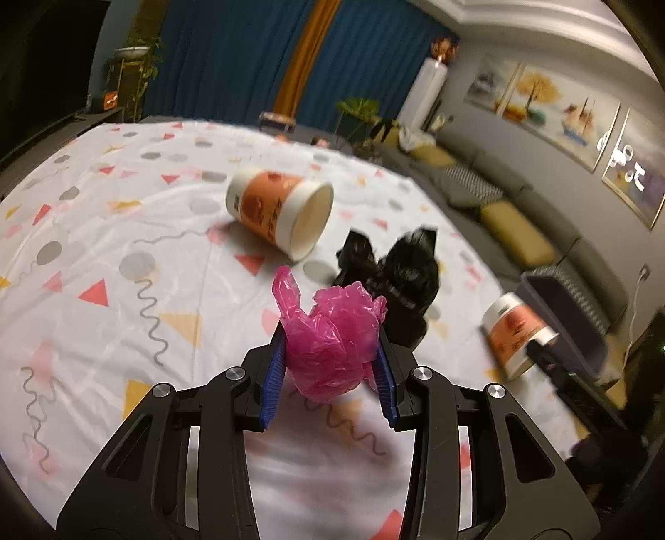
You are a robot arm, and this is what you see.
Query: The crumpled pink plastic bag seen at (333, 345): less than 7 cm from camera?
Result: no
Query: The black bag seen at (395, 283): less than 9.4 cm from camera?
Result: no
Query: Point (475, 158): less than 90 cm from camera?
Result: no
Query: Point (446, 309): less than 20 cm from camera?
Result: no
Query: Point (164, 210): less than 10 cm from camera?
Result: no
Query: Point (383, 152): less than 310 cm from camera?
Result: yes
